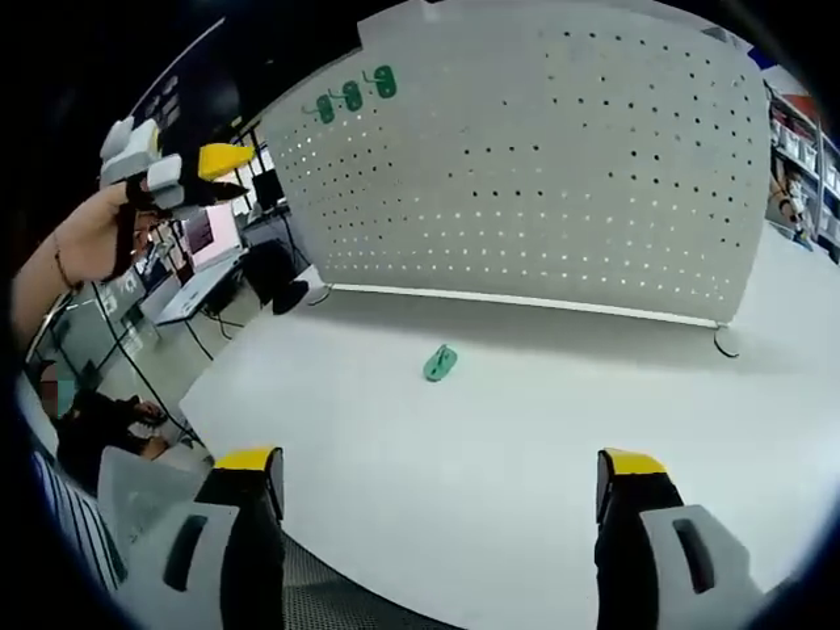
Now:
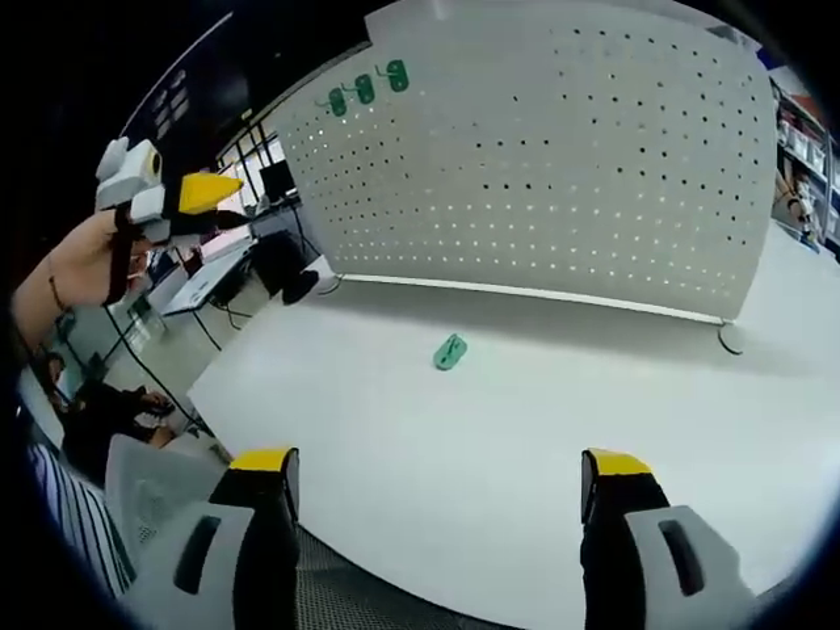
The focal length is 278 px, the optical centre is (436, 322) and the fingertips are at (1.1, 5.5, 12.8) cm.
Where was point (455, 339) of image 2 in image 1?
[444, 350]
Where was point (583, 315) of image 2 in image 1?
[576, 322]
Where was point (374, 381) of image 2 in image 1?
[364, 391]
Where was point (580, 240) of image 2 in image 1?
[572, 247]
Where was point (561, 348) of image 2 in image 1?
[553, 357]
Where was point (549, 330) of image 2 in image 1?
[541, 338]
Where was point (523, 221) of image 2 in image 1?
[512, 228]
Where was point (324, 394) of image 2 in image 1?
[315, 403]
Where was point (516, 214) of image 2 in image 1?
[506, 221]
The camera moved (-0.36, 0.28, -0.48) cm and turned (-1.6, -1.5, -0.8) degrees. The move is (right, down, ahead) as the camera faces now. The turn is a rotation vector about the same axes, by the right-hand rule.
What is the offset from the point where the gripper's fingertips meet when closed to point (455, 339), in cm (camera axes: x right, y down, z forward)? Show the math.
In image 1: (444, 350)
Lens distortion: small
With the camera's turn undone = (444, 350) rotated by (1.6, 1.5, 0.8) degrees = (451, 342)
Disparity in x = 451 - 455 = -4 px, too small to triangulate
Depth by eye: about 32.0 cm
Right of the camera = (x - centre x) * depth / focal length = (455 - 436) * 32.0 / 278 = 2.2 cm
Down from the camera = (y - centre y) * depth / focal length = (339 - 322) * 32.0 / 278 = 2.0 cm
From the fingertips = (right, down, depth) - fingertips = (2.2, 2.0, 32.0) - (1.1, 5.5, 12.8) = (1.1, -3.5, 19.2) cm
Between the fingers? no
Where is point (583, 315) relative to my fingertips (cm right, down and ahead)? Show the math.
In image 1: (576, 322)
Lens distortion: small
With the camera's turn undone = (576, 322) rotated by (1.6, 1.5, 0.8) degrees = (585, 316)
Disparity in x = 585 - 583 = 2 px, too small to triangulate
Depth by eye: about 31.7 cm
Right of the camera: about 18.5 cm
Down from the camera: about -0.9 cm
From the fingertips = (right, down, depth) - fingertips = (18.5, -0.9, 31.7) - (1.1, 5.5, 12.8) = (17.4, -6.4, 18.9) cm
Between the fingers? no
